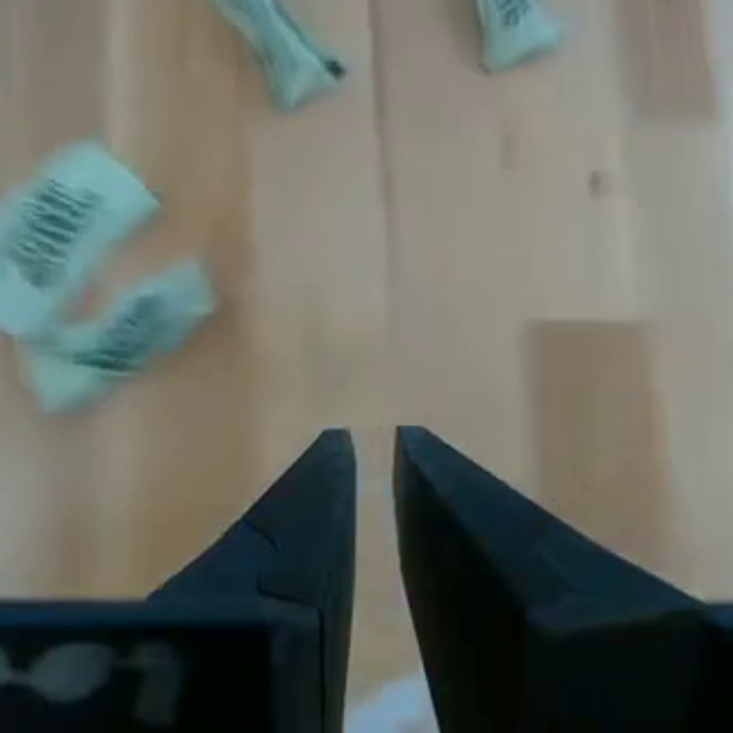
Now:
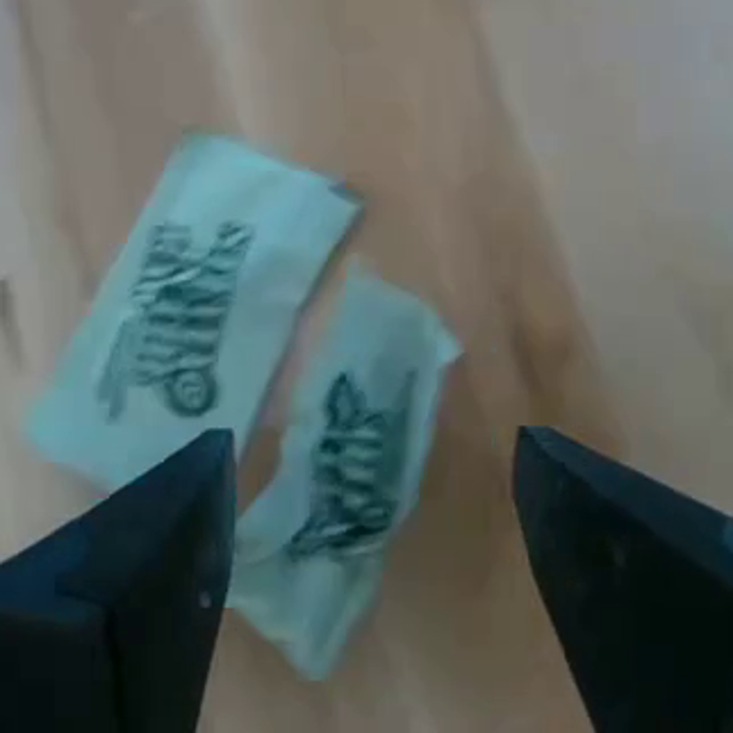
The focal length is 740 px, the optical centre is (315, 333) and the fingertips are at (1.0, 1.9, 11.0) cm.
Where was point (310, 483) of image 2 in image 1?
[105, 333]
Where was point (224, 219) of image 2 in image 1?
[89, 189]
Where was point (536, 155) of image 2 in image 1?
[256, 209]
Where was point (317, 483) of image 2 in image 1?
[110, 335]
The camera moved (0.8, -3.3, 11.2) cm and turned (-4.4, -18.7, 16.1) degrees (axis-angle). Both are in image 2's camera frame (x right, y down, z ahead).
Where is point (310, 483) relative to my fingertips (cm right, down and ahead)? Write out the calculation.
In image 1: (105, 333)
Lens distortion: small
Without the rotation = (105, 333) rotated by (4.4, 18.7, -16.1) degrees = (349, 300)
Parallax in y = 300 - 483 = -183 px
Pixels from centre = 300 - 333 = -33 px
Depth = (focal length * move down - pixels from centre * move ahead) / parallax = (740 * (-3.3) - (-33) * 11.2) / (-183) = (-2442 - (-369.6)) / (-183) = -2072.4 / (-183) = 11.3 cm
Right of the camera = (x - centre x) * depth / focal length = (310 - 315) * 11.3 / 740 = -0.1 cm
Down from the camera = (y - centre y) * depth / focal length = (483 - 333) * 11.3 / 740 = 2.3 cm
From the fingertips = (right, down, depth) - fingertips = (-0.1, 2.3, 11.3) - (1.0, 1.9, 11.0) = (-1.1, 0.4, 0.3) cm
Would closing now pinch that exact spot? yes
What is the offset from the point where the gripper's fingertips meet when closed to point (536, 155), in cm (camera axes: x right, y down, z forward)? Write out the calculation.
In image 1: (256, 209)
Lens distortion: small
Without the rotation = (256, 209) rotated by (4.4, 18.7, -16.1) degrees = (457, 134)
Parallax in x = 457 - 536 = -79 px
Pixels from centre = 457 - 315 = 142 px
Depth = (focal length * move right - pixels from centre * move ahead) / parallax = (740 * 0.8 - 142 * 11.2) / (-79) = (592 - 1590.4) / (-79) = -998.4 / (-79) = 12.6 cm
Right of the camera = (x - centre x) * depth / focal length = (536 - 315) * 12.6 / 740 = 3.8 cm
Down from the camera = (y - centre y) * depth / focal length = (155 - 333) * 12.6 / 740 = -3.0 cm
From the fingertips = (right, down, depth) - fingertips = (3.8, -3.0, 12.6) - (1.0, 1.9, 11.0) = (2.8, -4.9, 1.6) cm
Would closing now pinch that exact spot? no
